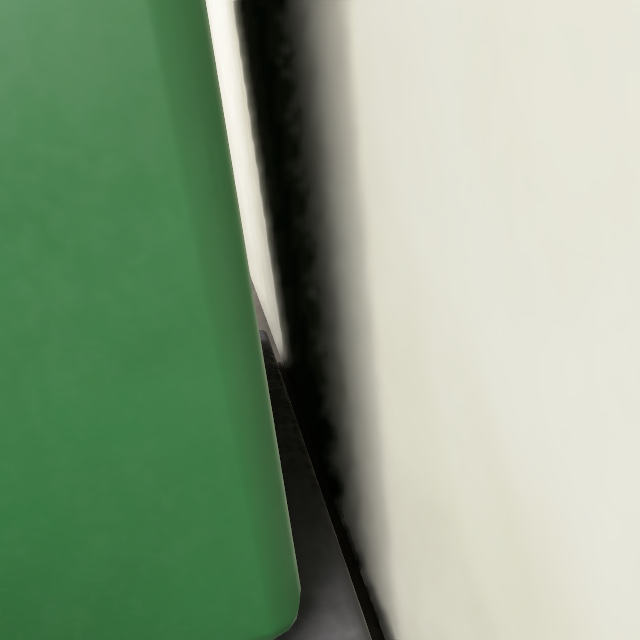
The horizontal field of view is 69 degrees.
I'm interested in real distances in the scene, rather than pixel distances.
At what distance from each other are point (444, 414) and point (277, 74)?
0.874 metres

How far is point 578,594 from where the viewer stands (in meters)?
0.287

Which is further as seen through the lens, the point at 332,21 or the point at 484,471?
the point at 332,21

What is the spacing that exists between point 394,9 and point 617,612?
1.510ft

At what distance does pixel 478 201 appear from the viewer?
32.0 cm

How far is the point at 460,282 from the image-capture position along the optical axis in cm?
36.6

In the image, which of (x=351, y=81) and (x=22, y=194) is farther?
(x=351, y=81)

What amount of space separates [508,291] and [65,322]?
45.6cm

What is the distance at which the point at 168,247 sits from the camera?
51.3 cm

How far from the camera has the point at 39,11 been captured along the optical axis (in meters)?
0.428

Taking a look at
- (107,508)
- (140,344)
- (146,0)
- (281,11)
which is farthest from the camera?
(281,11)

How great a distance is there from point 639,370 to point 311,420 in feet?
4.391

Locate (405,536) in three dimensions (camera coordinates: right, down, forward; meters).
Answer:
(0.119, 0.302, 0.648)

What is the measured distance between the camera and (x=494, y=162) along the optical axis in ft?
0.967

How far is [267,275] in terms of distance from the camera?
2253 millimetres

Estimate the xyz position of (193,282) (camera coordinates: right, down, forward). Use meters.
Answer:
(-0.145, -0.043, 0.530)

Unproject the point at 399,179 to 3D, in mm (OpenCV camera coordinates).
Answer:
(77, -136, 450)

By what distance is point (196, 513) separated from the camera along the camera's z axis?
621 millimetres

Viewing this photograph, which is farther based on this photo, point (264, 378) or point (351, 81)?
point (264, 378)

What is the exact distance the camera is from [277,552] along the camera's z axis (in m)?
0.683

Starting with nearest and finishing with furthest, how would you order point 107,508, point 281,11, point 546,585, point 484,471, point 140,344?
1. point 546,585
2. point 484,471
3. point 140,344
4. point 107,508
5. point 281,11

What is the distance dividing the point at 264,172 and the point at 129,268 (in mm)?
1180

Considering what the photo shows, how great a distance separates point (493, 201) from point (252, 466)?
1.540ft
